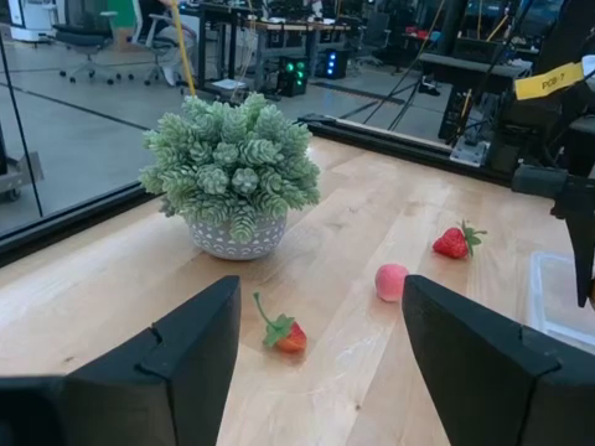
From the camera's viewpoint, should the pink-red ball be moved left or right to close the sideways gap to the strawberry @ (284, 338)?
Left.
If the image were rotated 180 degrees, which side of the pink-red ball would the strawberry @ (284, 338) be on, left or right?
Right.
